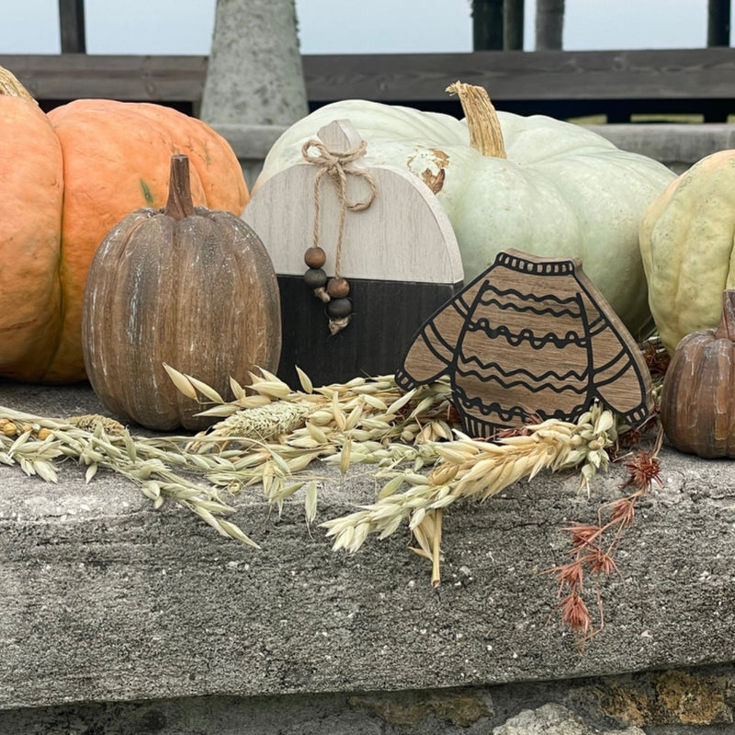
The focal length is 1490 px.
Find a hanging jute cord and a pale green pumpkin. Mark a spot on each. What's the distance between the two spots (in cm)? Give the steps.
Hanging jute cord: at (316, 254), depth ≈ 103.2 cm
Pale green pumpkin: at (510, 189), depth ≈ 107.5 cm
Difference across the image ≈ 14.7 cm
Depth difference = 107.5 - 103.2 = 4.3 cm
Straight-line distance = √(difference across the image² + depth difference²) = √(14.7² + 4.3²) = 15.3 cm
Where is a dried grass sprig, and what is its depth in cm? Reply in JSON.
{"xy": [476, 480], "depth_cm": 84.0}
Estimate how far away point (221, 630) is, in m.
0.89
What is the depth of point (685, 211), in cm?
101.1
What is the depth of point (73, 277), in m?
1.05
